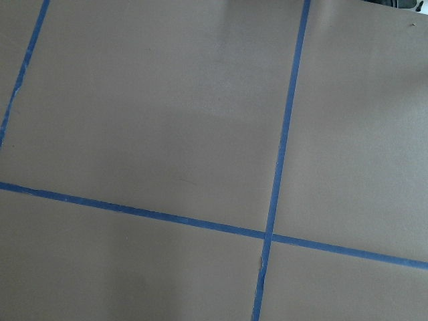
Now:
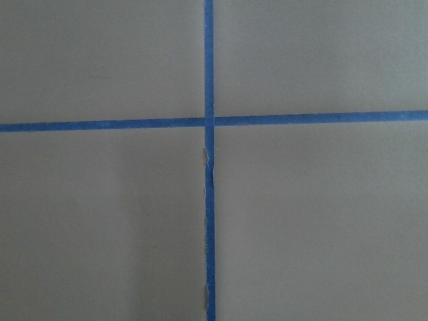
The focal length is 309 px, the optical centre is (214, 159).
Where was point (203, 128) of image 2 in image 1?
[263, 240]
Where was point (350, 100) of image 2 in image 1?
[372, 243]
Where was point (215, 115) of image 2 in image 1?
[273, 232]
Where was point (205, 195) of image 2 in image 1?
[255, 296]
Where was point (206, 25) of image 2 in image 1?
[278, 162]
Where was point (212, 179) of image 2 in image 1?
[262, 283]
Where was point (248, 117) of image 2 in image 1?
[298, 239]
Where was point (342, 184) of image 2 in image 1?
[358, 305]
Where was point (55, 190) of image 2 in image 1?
[128, 267]
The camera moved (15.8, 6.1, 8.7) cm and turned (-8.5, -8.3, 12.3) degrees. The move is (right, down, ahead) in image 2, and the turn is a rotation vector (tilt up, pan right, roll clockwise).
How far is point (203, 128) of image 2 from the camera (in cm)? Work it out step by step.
Match in image 1: (263, 240)
Lens distortion: small
Without the rotation = (263, 240) rotated by (8.5, 8.3, -12.3) degrees = (320, 178)
Parallax in x = 320 - 203 = 117 px
Pixels from centre = 320 - 214 = 106 px
Depth = (focal length · move right - pixels from centre · move ahead) / parallax = (309 · 15.8 - 106 · 8.7) / 117 = (4882.2 - 922.2) / 117 = 3960 / 117 = 33.8 cm
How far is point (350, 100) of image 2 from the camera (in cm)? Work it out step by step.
Match in image 1: (372, 243)
Lens distortion: small
Without the rotation = (372, 243) rotated by (8.5, 8.3, -12.3) degrees = (440, 158)
Parallax in x = 440 - 350 = 90 px
Pixels from centre = 440 - 214 = 226 px
Depth = (focal length · move right - pixels from centre · move ahead) / parallax = (309 · 15.8 - 226 · 8.7) / 90 = (4882.2 - 1966.2) / 90 = 2916 / 90 = 32.4 cm
